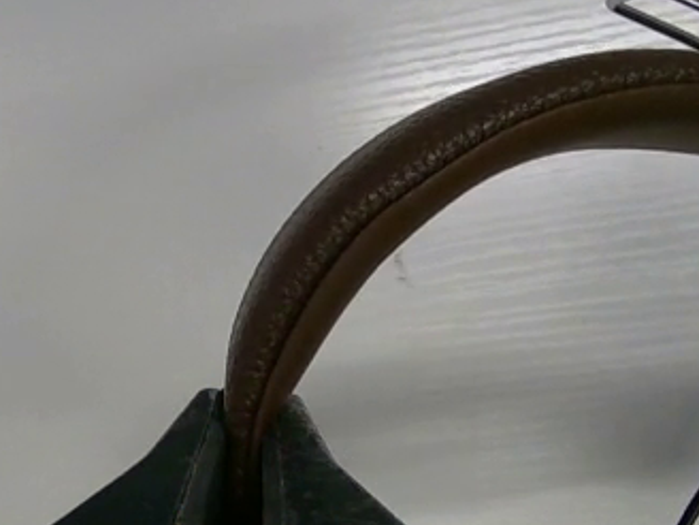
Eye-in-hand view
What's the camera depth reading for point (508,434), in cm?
approximately 28.8 centimeters
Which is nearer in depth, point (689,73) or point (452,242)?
point (689,73)
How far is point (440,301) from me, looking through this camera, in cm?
approximately 29.4 centimeters
